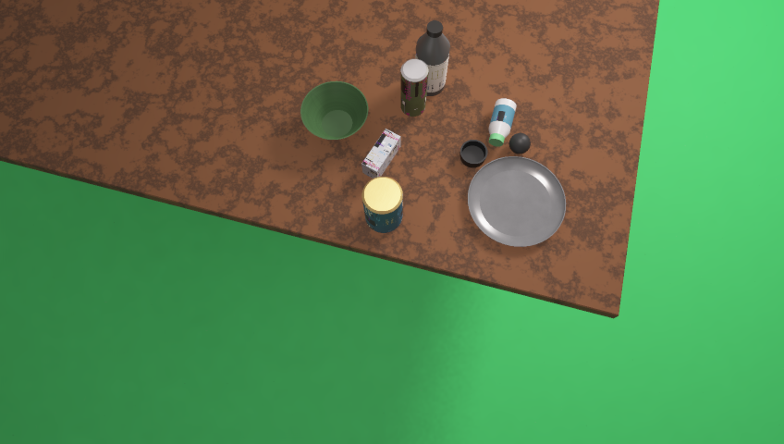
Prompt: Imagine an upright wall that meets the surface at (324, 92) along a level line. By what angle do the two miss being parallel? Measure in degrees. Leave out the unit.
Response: 32

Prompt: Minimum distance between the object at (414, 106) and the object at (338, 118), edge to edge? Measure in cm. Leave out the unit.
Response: 7

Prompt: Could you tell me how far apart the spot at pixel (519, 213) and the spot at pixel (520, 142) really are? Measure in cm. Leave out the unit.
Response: 14

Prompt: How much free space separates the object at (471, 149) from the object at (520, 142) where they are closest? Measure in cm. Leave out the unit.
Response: 5

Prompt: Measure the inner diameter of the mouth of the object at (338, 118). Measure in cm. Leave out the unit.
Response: 13

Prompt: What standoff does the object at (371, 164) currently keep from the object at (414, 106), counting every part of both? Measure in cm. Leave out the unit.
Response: 7

